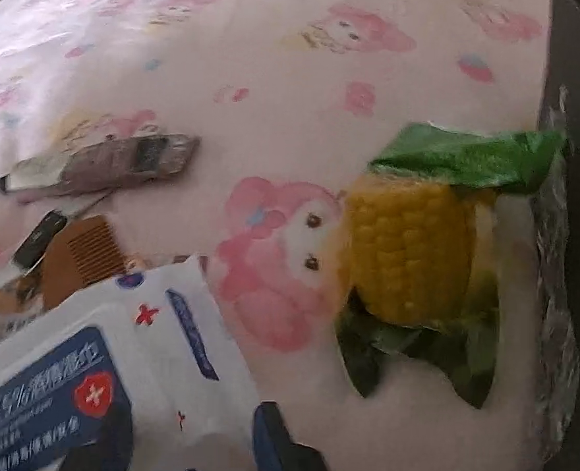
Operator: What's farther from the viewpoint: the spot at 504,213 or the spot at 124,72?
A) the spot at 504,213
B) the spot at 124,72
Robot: B)
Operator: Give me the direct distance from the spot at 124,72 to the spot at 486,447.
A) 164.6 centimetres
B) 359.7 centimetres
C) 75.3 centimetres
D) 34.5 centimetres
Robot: D)
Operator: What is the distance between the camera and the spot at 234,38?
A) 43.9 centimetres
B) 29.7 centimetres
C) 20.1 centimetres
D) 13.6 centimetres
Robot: B)
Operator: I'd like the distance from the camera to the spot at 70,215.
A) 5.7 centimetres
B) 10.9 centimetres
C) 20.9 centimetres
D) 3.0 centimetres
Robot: C)
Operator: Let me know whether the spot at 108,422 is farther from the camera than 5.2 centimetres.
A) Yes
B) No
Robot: A)
